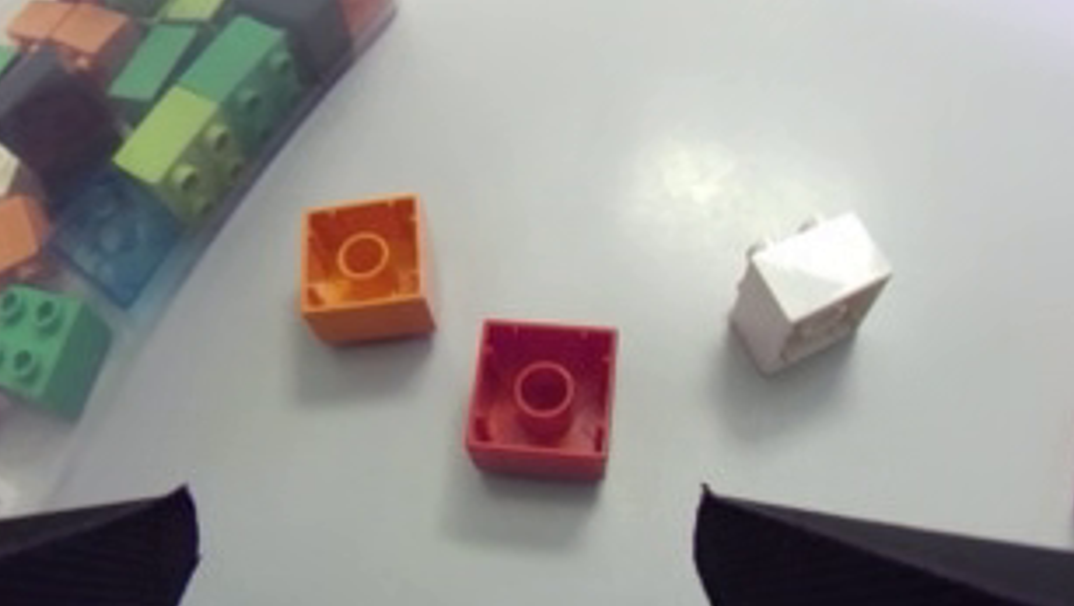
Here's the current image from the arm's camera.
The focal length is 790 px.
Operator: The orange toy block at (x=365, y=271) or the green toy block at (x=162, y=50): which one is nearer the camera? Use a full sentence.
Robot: Between the green toy block at (x=162, y=50) and the orange toy block at (x=365, y=271), the nearer to the camera turns out to be the green toy block.
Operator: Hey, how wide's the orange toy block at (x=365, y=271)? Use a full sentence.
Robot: The orange toy block at (x=365, y=271) is approximately 1.3 in in width.
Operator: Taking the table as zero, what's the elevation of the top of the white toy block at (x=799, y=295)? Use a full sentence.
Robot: Measured up from the table, the highest point of the white toy block at (x=799, y=295) is at 1.2 in.
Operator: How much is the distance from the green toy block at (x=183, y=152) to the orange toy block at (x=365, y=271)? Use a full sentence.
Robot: Between the green toy block at (x=183, y=152) and the orange toy block at (x=365, y=271), the distance is 2.4 in.
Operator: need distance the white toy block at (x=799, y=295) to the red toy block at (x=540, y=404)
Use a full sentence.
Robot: The white toy block at (x=799, y=295) and the red toy block at (x=540, y=404) are 2.6 in apart.
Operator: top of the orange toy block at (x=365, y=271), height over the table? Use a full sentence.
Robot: The top of the orange toy block at (x=365, y=271) is 0.9 in above the table.
